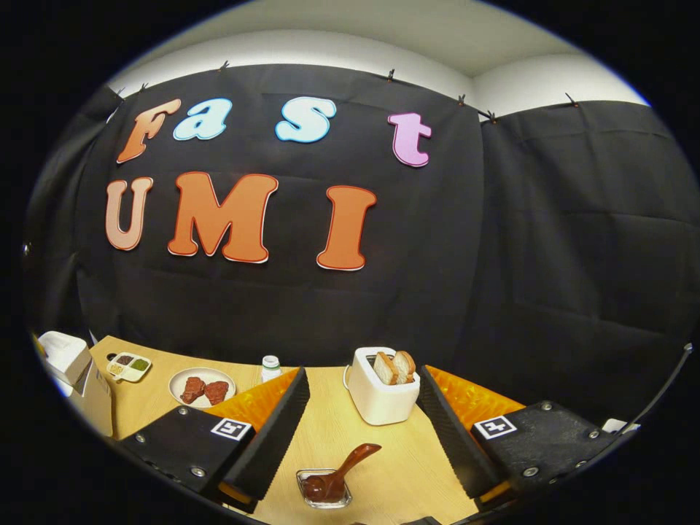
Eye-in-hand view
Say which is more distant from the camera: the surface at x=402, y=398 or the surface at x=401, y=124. surface at x=401, y=124
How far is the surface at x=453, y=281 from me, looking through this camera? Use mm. 928
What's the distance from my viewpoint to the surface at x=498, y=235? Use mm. 806
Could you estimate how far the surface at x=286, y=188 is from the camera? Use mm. 709
